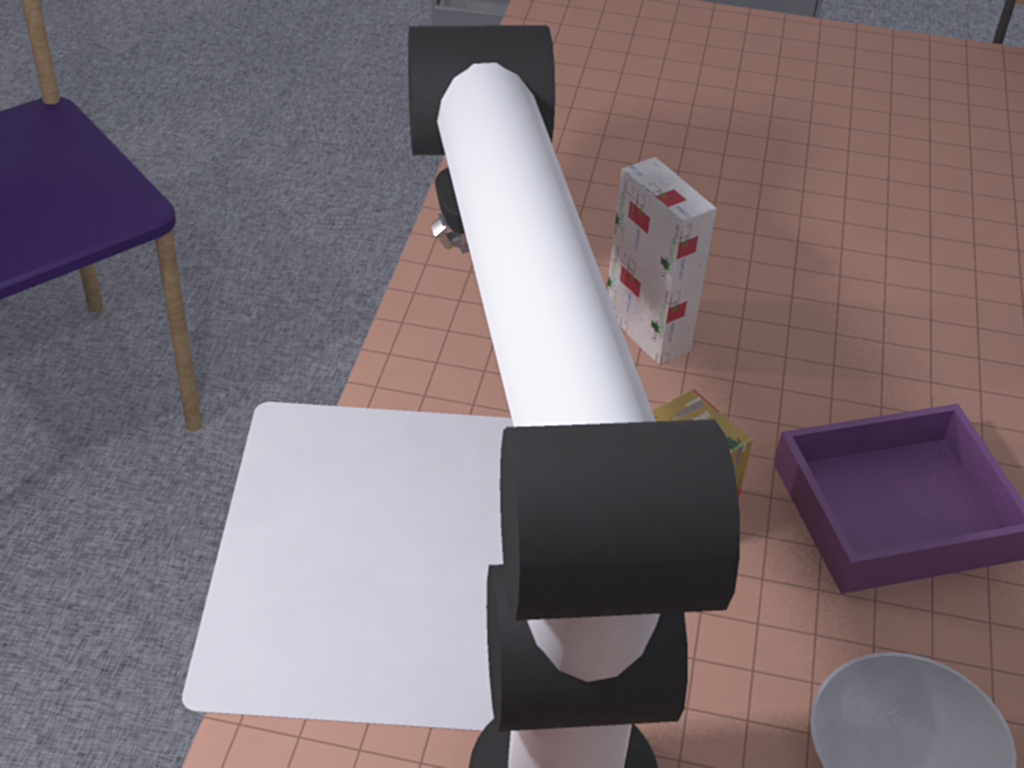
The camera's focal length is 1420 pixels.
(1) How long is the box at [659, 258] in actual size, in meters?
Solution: 0.19 m
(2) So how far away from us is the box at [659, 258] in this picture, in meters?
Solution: 1.31 m
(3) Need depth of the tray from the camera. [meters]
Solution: 1.27 m
